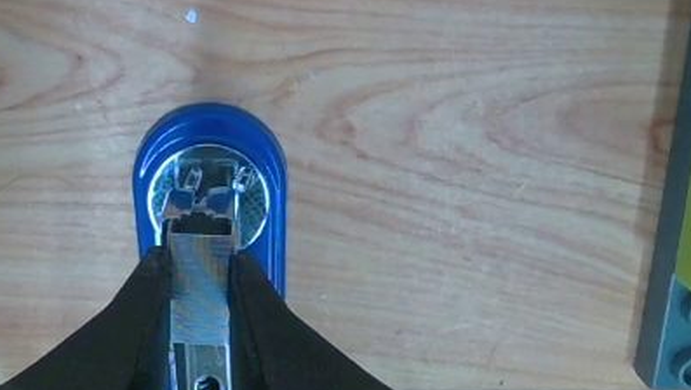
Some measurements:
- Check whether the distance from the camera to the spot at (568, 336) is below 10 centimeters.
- No
